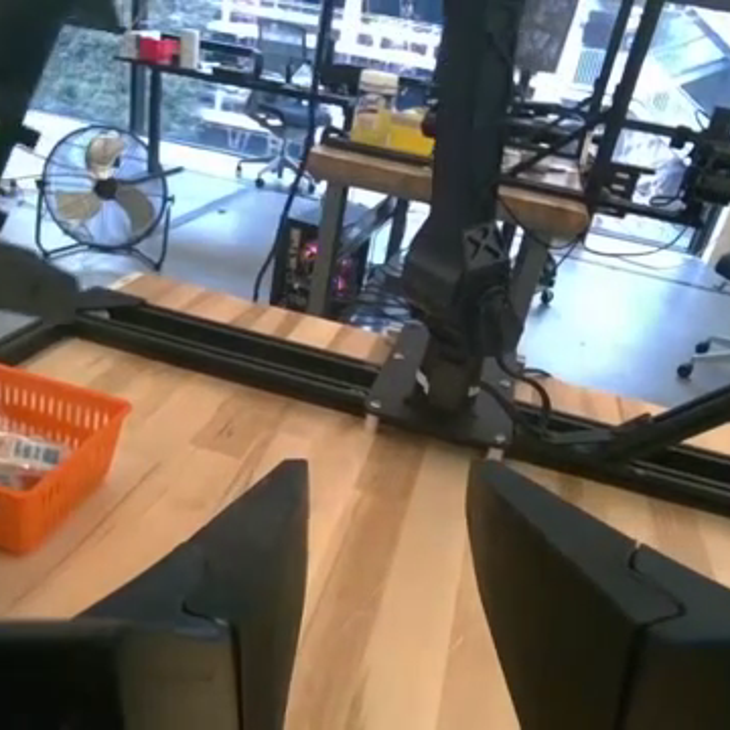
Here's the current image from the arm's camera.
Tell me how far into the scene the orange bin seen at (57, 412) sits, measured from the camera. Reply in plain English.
Seen from the camera, the orange bin lies at a depth of 455 mm.

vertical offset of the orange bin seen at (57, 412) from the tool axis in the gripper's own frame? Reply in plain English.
The TCP, moving up or down in the gripper's own frame to center on the orange bin seen at (57, 412), needs to go 127 mm down.

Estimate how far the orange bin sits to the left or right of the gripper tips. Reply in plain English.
Compared with the fingertips, the orange bin sits off to the side by 206 mm left.

